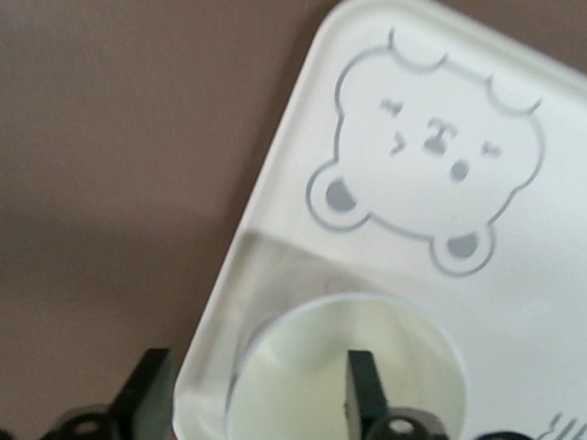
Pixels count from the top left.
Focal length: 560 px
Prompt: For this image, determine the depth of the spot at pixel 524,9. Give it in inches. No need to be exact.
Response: 10 in.

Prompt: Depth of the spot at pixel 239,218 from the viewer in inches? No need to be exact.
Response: 10 in.

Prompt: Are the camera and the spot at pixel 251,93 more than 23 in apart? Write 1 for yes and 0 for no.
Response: 0

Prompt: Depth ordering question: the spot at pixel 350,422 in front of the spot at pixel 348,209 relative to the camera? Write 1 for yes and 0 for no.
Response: 1

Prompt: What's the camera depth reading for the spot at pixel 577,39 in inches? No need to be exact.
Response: 10 in.

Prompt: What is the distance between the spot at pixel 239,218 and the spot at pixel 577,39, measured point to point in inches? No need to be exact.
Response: 7 in.

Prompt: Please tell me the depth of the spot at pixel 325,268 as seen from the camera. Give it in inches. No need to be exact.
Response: 10 in.

